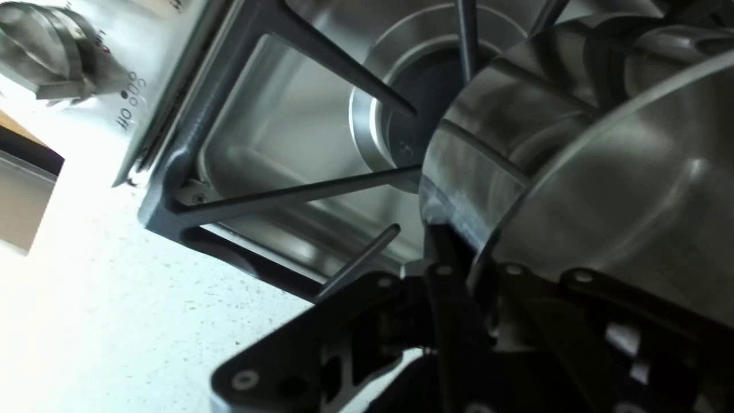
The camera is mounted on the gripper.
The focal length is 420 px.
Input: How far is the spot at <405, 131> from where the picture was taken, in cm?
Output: 26.1 centimeters.
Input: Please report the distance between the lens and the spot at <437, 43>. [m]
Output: 0.260 meters.
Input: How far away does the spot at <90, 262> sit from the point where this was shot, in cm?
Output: 30.7 centimeters.
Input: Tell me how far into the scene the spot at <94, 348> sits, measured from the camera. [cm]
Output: 35.4 centimeters.
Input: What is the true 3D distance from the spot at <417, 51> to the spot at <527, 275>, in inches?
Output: 7.1 inches.
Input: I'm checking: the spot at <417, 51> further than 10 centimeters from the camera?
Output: Yes.
